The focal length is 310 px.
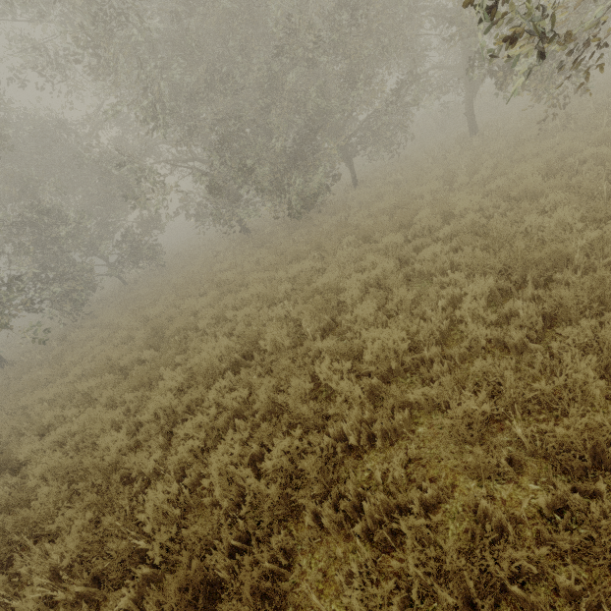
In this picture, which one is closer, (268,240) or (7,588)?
(7,588)

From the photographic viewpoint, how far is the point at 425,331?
4676 mm

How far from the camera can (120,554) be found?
375 centimetres

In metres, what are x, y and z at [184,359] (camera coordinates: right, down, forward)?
(-3.14, 1.38, 8.12)

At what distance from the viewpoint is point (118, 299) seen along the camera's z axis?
65.6 feet

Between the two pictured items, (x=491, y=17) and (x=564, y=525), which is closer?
(x=564, y=525)

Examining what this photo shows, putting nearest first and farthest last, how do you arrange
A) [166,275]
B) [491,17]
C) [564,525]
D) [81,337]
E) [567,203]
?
[564,525] < [491,17] < [567,203] < [81,337] < [166,275]

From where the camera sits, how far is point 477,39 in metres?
12.0

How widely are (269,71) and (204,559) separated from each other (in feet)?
44.1

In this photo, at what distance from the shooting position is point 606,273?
388 cm

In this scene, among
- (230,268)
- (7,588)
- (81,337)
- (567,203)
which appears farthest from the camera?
(81,337)

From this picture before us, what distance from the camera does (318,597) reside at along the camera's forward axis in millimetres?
2827

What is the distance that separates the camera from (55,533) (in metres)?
4.43

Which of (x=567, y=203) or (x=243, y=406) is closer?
(x=243, y=406)

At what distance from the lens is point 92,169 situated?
18.6 meters

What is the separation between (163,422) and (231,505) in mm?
2514

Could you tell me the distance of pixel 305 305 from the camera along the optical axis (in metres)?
7.14

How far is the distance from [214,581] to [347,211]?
12451 millimetres

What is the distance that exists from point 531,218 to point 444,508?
18.4ft

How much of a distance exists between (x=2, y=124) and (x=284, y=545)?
1768 centimetres

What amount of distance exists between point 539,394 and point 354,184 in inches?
602

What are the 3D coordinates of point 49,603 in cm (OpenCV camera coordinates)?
(-318, 370, 392)

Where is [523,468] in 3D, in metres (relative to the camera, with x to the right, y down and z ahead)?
(2.07, 1.55, 3.01)
